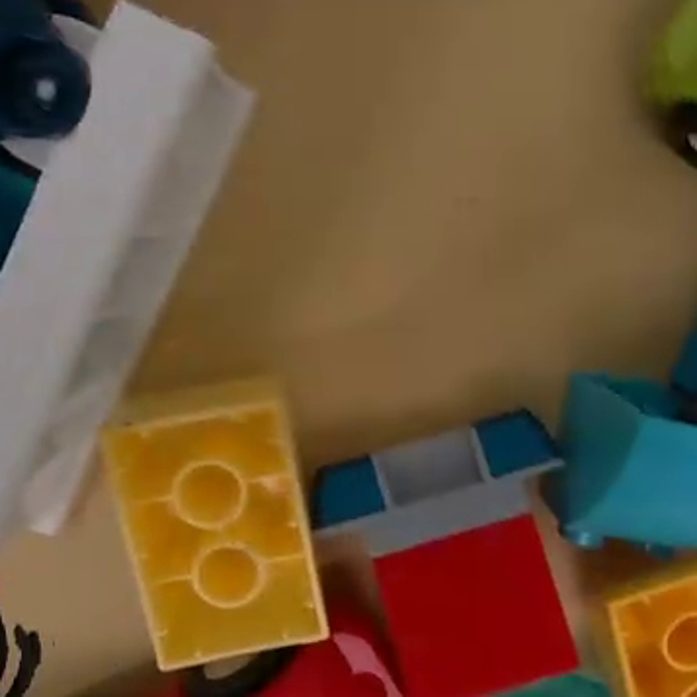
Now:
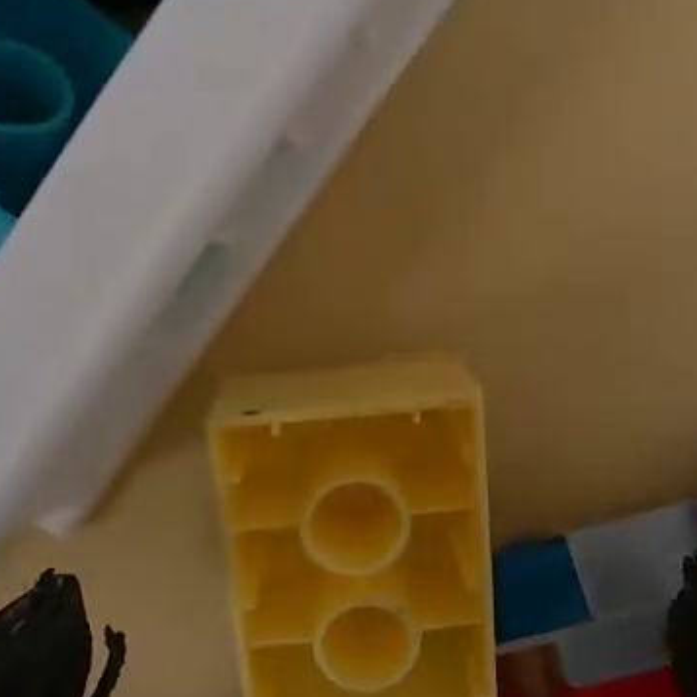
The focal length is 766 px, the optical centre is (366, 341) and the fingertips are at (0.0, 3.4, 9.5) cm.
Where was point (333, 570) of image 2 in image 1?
[197, 525]
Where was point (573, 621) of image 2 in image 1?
[373, 511]
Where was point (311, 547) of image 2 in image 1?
[180, 511]
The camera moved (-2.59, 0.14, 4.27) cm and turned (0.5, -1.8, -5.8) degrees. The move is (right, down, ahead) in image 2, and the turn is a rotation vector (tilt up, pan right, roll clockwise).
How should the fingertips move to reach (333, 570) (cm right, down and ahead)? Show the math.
Match in image 1: (197, 525)
Lens distortion: small
Corrected for the turn = (197, 525) rotated by (-0.5, 1.8, 5.8) degrees = (204, 514)
Parallax in x = 204 − 333 = -129 px
Pixels from centre = 204 − 366 = -162 px
Depth = (focal length × move right − pixels from centre × move ahead) ÷ parallax = (766 × (-2.59) − (-162) × 4.27) ÷ (-129) = (-1983.94 − (-691.74)) ÷ (-129) = -1292.2 ÷ (-129) = 10.0 cm
Right of the camera = (x − centre x) × depth ÷ focal length = (333 − 366) × 10.0 ÷ 766 = -0.4 cm
Down from the camera = (y − centre y) × depth ÷ focal length = (570 − 341) × 10.0 ÷ 766 = 3.0 cm
Offset = (right, down, depth) − fingertips = (-0.4, 3.0, 10.0) − (0.0, 3.4, 9.5) = (-0.4, -0.4, 0.5) cm
Is that point where the fingertips would close? maybe
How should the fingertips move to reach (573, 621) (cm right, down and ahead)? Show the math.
Match in image 1: (373, 511)
Lens distortion: small
Corrected for the turn = (373, 511) rotated by (-0.5, 1.8, 5.8) degrees = (379, 519)
Parallax in x = 379 − 573 = -194 px
Pixels from centre = 379 − 366 = 13 px
Depth = (focal length × move right − pixels from centre × move ahead) ÷ parallax = (766 × (-2.59) − 13 × 4.27) ÷ (-194) = (-1983.94 − 55.51) ÷ (-194) = -2039.45 ÷ (-194) = 10.5 cm
Right of the camera = (x − centre x) × depth ÷ focal length = (573 − 366) × 10.5 ÷ 766 = 2.8 cm
Down from the camera = (y − centre y) × depth ÷ focal length = (621 − 341) × 10.5 ÷ 766 = 3.8 cm
Offset = (right, down, depth) − fingertips = (2.8, 3.8, 10.5) − (0.0, 3.4, 9.5) = (2.8, 0.4, 1.0) cm
Is that point where the fingertips would close? maybe
